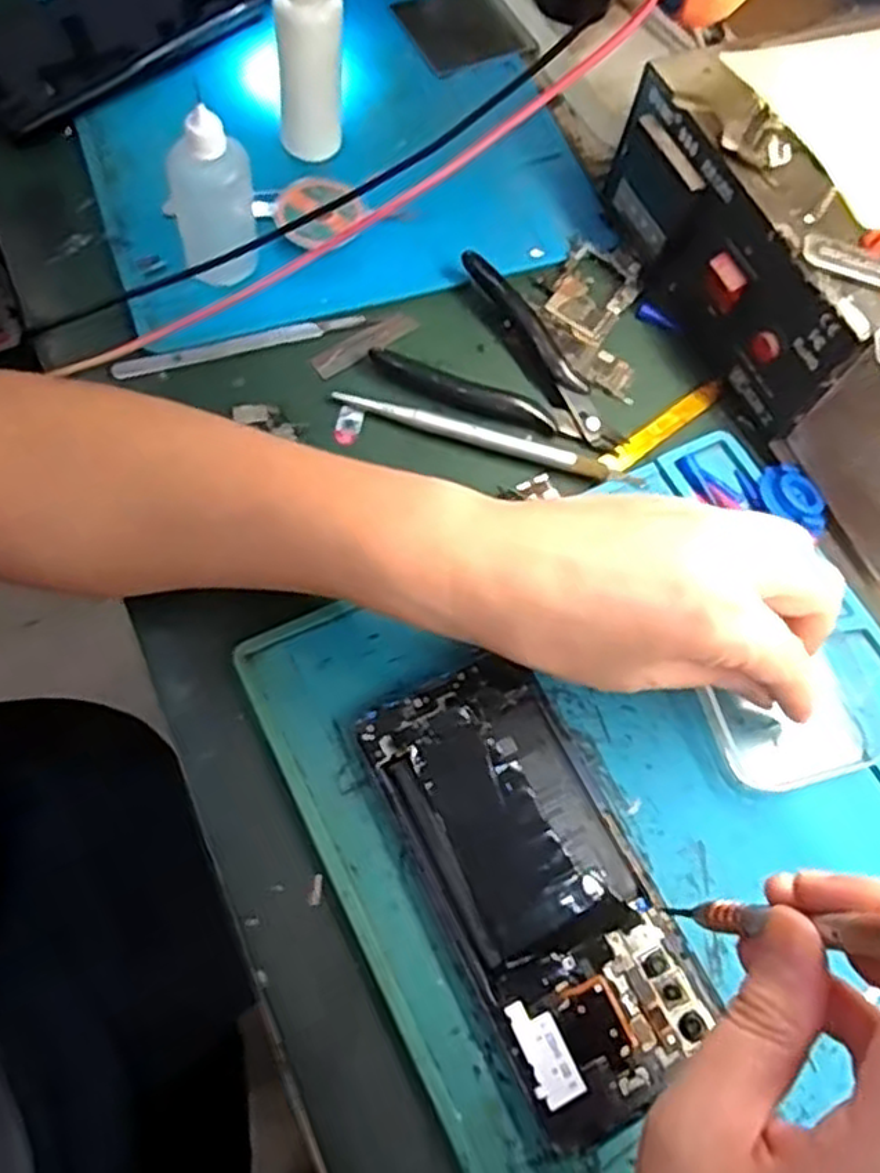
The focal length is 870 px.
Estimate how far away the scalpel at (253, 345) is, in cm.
41.4
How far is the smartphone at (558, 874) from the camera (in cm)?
31.5
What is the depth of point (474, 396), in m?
0.41
